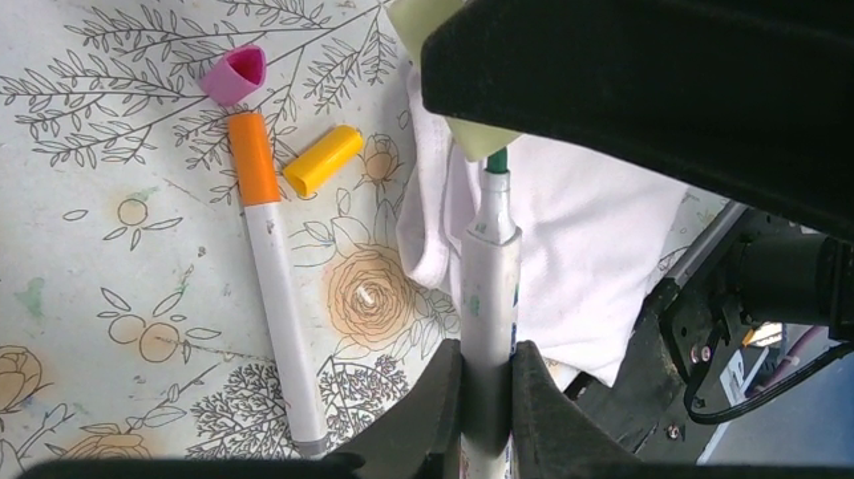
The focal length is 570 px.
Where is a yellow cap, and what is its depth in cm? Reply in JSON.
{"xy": [314, 167], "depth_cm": 20.6}
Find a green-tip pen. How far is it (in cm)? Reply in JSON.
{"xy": [493, 236], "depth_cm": 11.1}
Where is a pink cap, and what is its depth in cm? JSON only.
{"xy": [231, 81], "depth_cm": 17.2}
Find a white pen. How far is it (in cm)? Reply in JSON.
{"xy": [250, 147], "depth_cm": 19.2}
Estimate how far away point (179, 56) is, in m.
0.185
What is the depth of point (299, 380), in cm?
20.4
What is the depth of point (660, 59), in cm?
8.0
